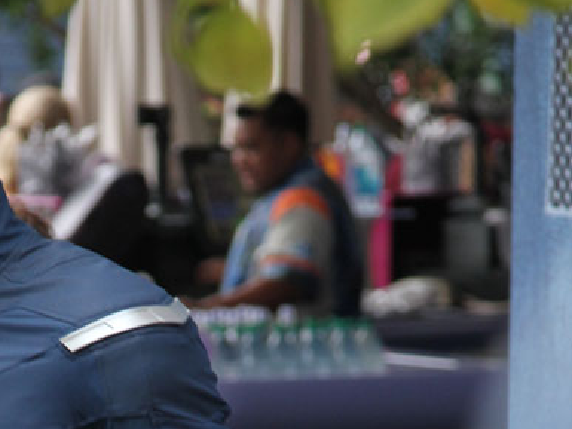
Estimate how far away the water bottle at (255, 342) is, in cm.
963.8
